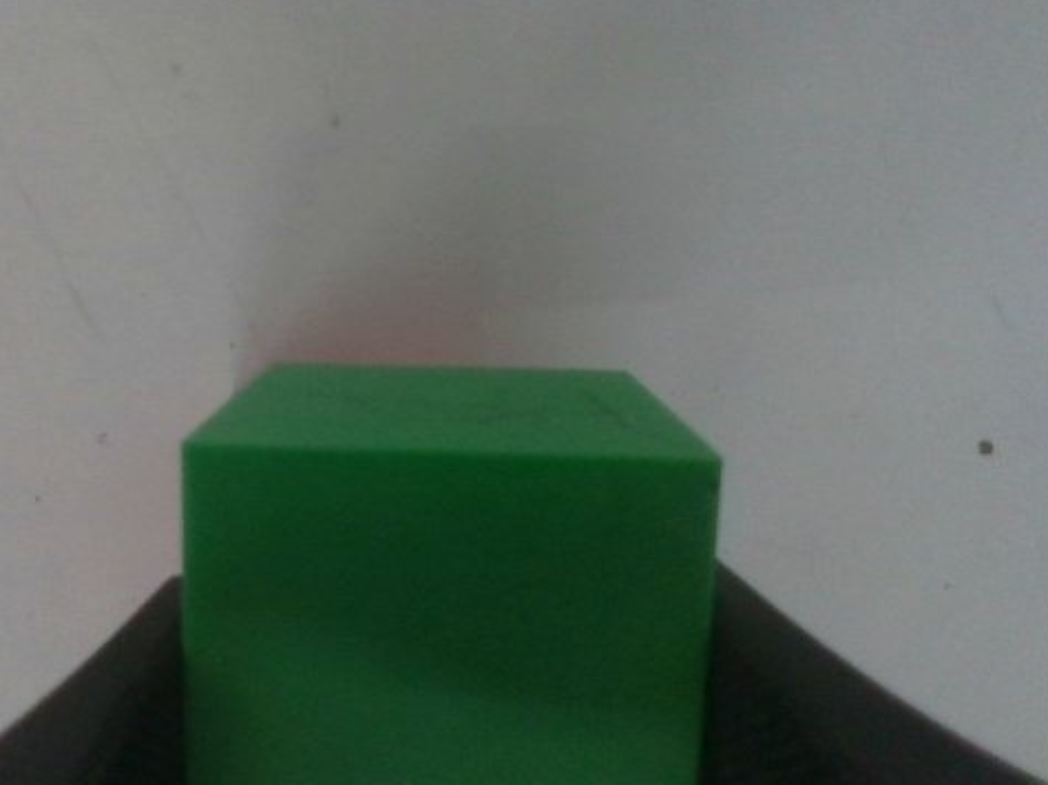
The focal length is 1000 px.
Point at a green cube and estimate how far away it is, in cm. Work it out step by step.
Location: (454, 516)
Edge pixels: (184, 574), (713, 574)
Apparent span = 713 − 184 = 529 px
True span ≈ 5.5 cm
Depth = focal length × true span / apparent span = 1000 × 5.5 / 529 = 10.4 cm
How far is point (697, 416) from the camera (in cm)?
20.2
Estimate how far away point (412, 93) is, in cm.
19.0
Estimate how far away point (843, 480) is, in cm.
20.6
